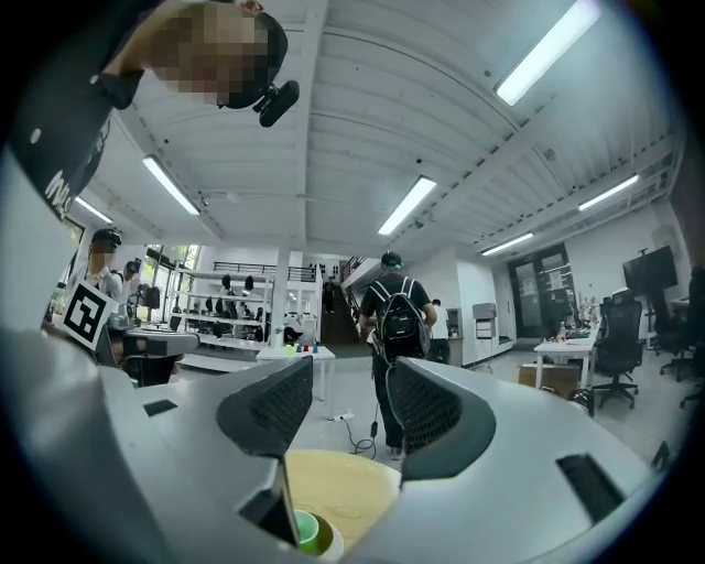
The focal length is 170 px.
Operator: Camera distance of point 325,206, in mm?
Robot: Approx. 2462 mm
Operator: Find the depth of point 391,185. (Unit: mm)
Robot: Approx. 2008 mm
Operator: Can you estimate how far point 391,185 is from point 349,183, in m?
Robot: Approx. 0.554 m
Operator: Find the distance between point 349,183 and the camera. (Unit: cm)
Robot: Approx. 199.3 cm
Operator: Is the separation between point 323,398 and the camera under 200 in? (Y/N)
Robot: Y
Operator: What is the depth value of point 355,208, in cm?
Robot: Approx. 252.0 cm
